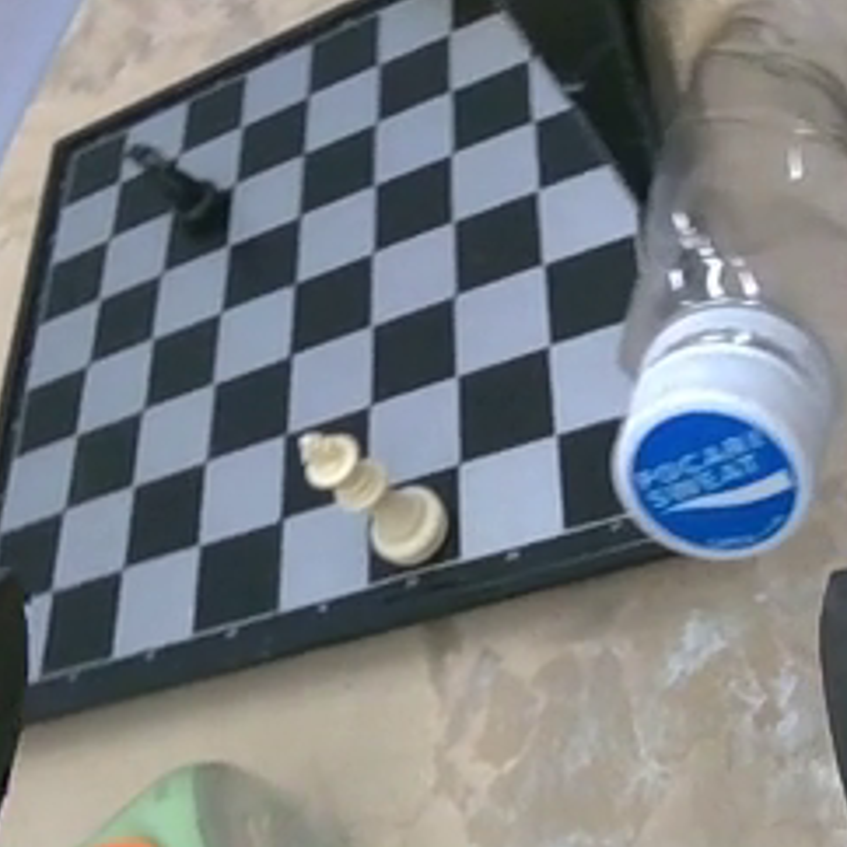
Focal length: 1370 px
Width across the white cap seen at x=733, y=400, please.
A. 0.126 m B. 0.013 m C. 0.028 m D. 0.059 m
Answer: C
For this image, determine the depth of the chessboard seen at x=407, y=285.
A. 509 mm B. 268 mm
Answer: A
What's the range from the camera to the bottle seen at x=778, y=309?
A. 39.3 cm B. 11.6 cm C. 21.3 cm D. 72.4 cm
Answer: C
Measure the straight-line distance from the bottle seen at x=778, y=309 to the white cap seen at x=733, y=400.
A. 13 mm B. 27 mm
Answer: B
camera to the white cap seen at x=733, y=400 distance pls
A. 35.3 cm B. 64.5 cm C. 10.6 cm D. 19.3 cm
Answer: D
